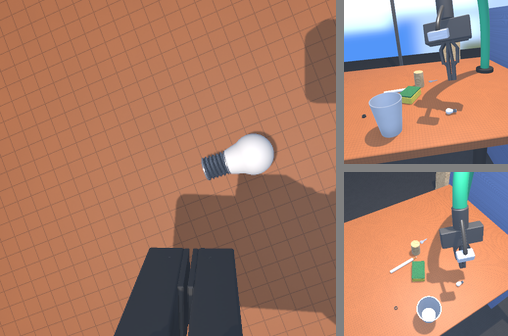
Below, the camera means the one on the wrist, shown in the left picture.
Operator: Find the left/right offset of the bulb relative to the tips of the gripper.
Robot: Best guess: 0.016 metres to the right.
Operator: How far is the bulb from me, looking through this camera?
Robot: Approximately 0.219 metres.
